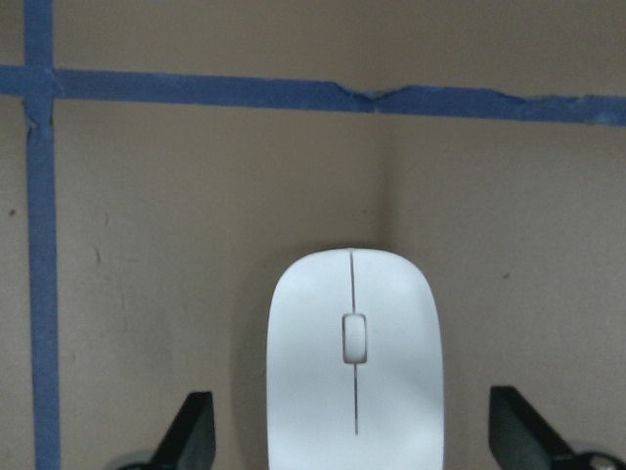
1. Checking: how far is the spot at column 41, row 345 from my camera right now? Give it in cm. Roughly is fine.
17
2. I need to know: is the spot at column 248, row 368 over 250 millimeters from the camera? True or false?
false
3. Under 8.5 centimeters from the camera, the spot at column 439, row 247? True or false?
false
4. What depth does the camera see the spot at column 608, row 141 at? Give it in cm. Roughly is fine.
16
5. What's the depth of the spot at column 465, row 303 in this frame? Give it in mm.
167
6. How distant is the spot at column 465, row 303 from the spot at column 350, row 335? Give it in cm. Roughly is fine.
5
